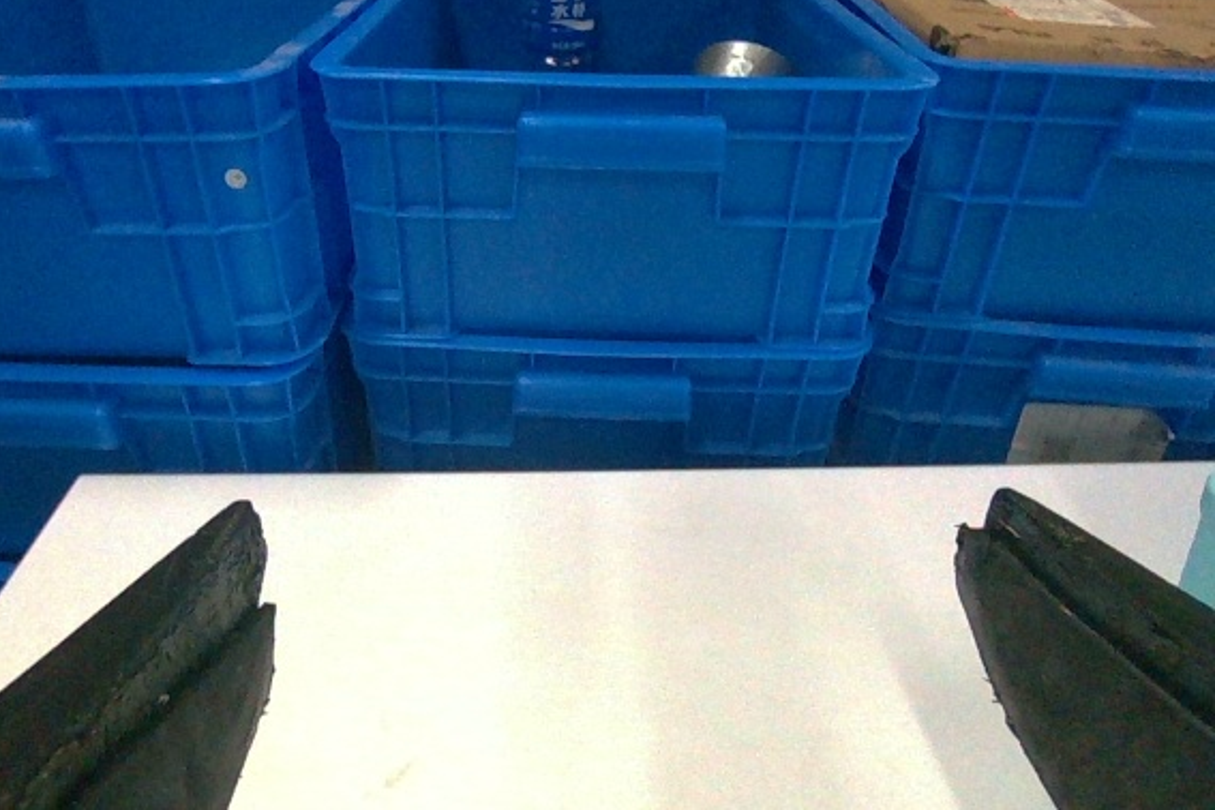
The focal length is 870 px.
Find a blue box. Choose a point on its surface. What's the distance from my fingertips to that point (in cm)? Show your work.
Where the fingertips would meet: pixel (624, 512), depth ≈ 10.0 cm
Blue box: pixel (641, 200), depth ≈ 45.3 cm
Forward = object depth − fingertip depth = 45.3 − 10.0 = 35.3 cm
Right of the fingertips ≈ 4.0 cm
Down from the fingertips ≈ -8.3 cm
Total distance = √(forward² + right² + down²) = √(35.3² + 4.0² + (-8.3)²) = 36.5 cm
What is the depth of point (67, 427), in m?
0.476
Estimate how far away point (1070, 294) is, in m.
0.517
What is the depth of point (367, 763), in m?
0.336
